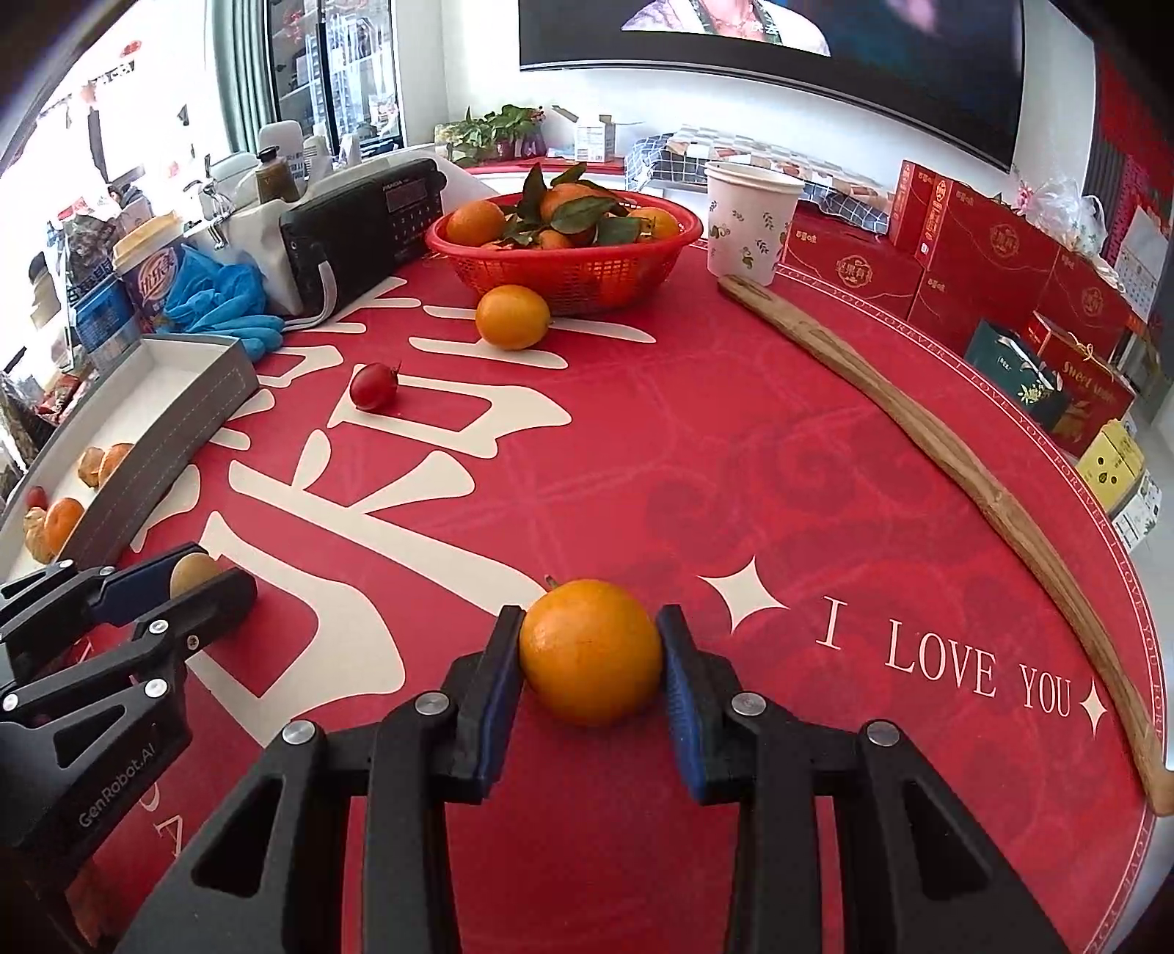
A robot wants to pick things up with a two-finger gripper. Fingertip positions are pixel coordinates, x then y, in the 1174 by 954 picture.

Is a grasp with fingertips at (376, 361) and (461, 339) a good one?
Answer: No

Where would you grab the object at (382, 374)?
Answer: [[338, 407], [418, 387]]

